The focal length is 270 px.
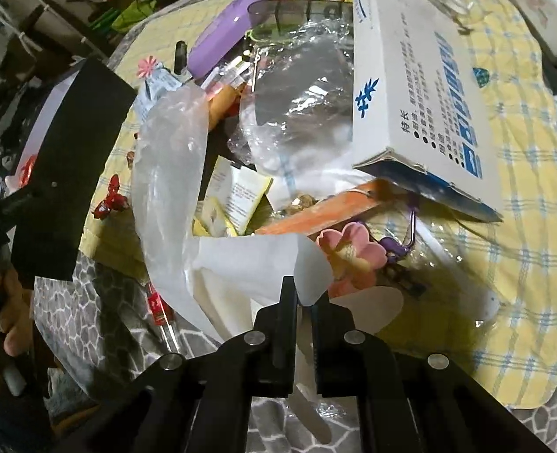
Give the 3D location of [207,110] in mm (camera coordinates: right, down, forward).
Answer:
(-66, -103, 221)

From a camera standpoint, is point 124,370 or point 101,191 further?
point 101,191

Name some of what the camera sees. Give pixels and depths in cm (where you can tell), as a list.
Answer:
- yellow checked cloth (523, 177): 15.4 cm
- white paper sheet (255, 259)
- white carton (417, 76): 11.9 cm

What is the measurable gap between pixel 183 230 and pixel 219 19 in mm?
254

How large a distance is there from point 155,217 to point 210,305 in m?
0.088

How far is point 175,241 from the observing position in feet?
0.647

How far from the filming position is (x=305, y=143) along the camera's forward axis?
19.7 centimetres

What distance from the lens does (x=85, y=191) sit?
1.112 ft

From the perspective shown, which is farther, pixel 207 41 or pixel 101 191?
pixel 101 191

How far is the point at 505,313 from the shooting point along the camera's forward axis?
141 mm

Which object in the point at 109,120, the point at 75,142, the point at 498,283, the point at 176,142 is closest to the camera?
the point at 498,283

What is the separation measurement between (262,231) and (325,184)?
0.196 ft

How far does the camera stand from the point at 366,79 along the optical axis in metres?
0.118

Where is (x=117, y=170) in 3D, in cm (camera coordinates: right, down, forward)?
(-23.6, -7.7, 33.8)

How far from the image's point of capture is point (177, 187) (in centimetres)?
21.0

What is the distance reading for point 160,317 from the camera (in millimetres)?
248

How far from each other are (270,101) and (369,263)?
0.424 feet

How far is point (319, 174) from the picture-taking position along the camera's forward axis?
0.204m
